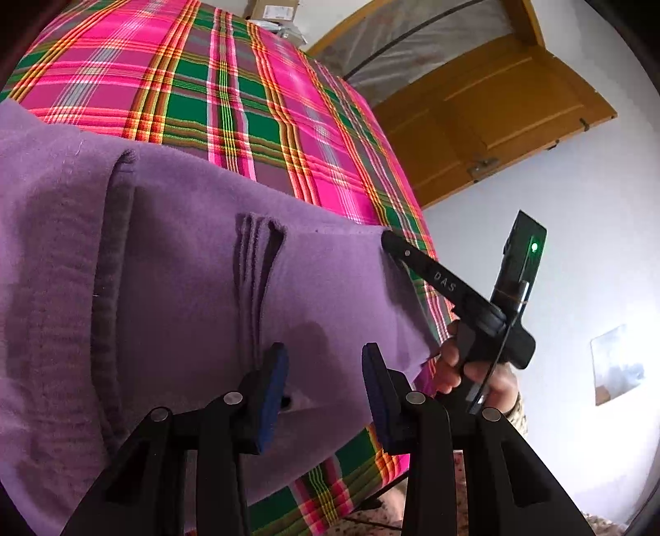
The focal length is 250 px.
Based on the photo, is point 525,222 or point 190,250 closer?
point 190,250

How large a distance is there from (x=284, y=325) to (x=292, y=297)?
16 mm

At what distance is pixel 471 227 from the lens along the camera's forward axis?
1.251 meters

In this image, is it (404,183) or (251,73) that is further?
(404,183)

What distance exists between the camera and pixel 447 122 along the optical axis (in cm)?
122.5

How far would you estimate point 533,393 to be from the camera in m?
0.962

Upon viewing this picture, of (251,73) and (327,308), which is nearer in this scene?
(327,308)

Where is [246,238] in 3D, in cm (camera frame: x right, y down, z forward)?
(-4.4, -2.4, 12.9)

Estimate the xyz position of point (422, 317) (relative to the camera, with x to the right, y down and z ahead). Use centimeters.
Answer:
(9.6, 3.6, 25.0)

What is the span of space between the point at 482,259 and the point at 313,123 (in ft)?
4.200

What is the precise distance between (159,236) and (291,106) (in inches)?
10.19

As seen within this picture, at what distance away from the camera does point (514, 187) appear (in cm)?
104.2

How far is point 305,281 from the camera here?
0.148m

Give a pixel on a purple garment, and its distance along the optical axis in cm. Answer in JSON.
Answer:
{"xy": [173, 289], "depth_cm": 9.8}

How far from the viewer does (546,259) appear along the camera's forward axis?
987mm

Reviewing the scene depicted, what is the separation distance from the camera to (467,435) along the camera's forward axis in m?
0.063

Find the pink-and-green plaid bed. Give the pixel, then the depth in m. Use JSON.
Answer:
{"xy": [231, 95], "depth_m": 0.188}

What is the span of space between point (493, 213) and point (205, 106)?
4.690 feet

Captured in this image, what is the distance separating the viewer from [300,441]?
0.118 m
